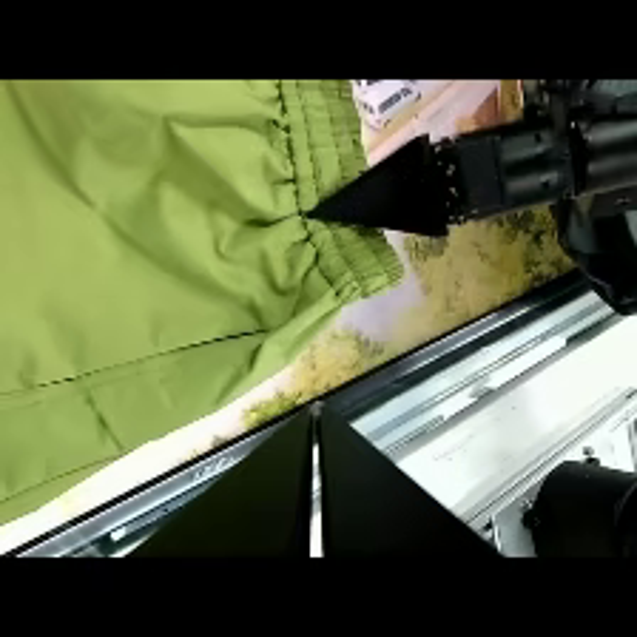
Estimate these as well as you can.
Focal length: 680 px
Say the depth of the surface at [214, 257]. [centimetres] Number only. 39.2
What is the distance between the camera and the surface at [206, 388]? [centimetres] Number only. 39.6
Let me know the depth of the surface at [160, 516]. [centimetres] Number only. 39.1
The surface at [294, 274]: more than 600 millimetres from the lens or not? nope
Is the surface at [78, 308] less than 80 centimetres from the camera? yep
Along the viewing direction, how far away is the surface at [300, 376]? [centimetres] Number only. 44.6
